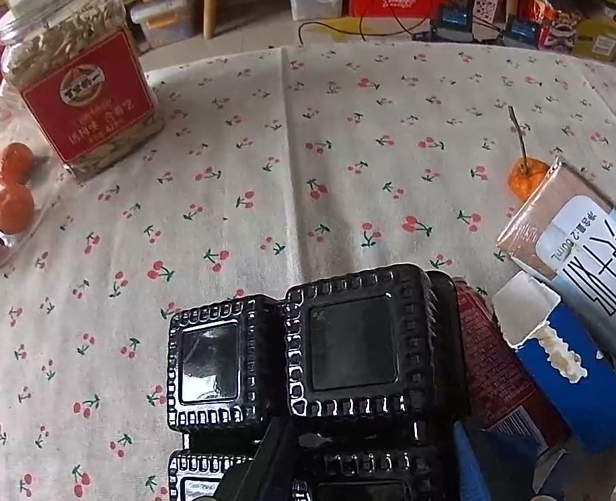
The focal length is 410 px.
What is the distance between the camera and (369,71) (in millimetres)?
335

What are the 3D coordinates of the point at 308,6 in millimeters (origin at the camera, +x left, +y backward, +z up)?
(28, -1025, 694)

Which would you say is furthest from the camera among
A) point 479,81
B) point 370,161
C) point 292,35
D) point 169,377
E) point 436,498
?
point 292,35

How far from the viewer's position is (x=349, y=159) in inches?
10.89

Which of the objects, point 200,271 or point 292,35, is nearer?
point 200,271

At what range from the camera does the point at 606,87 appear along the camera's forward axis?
0.33 meters

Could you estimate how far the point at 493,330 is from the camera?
15.0 cm

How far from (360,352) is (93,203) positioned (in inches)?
10.00

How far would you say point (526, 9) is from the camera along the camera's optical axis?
98.0 centimetres

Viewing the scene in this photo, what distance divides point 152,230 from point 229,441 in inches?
6.68

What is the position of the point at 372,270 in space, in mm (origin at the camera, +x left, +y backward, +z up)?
(-18, -115, -6)

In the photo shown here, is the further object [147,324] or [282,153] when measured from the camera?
[282,153]

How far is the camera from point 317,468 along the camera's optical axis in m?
0.10

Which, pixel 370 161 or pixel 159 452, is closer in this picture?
pixel 159 452

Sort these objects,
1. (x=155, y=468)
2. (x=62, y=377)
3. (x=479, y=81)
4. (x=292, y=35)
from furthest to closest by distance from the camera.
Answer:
1. (x=292, y=35)
2. (x=479, y=81)
3. (x=62, y=377)
4. (x=155, y=468)

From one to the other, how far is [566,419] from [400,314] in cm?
6.9

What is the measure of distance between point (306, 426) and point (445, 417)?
3.9cm

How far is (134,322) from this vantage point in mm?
221

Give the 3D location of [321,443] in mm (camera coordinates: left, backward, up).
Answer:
(-3, -104, -52)

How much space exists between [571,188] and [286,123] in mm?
208

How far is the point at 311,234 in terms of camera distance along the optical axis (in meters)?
0.24

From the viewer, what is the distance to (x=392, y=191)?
0.26 meters

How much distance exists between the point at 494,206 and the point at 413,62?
173 mm
